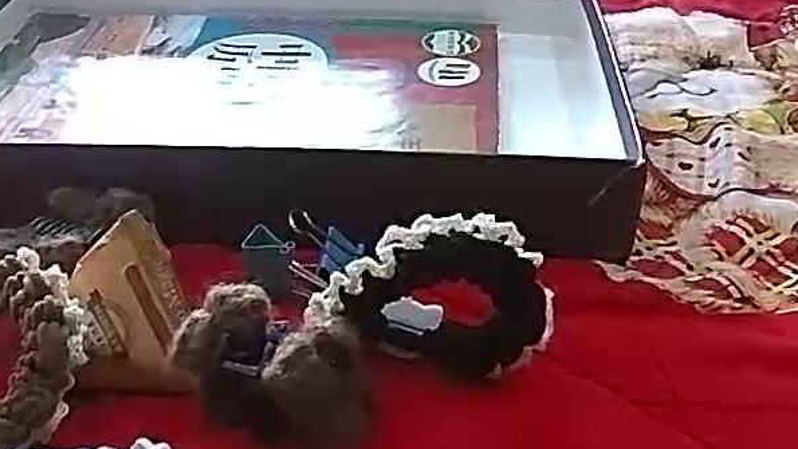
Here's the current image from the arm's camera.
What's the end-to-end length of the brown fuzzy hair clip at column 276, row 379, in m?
0.058 m, roughly.
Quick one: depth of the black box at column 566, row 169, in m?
About 0.344 m from the camera.
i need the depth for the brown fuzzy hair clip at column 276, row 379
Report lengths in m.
Roughly 0.261 m.
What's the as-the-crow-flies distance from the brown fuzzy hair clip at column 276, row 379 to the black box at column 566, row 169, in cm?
About 13.7 cm.
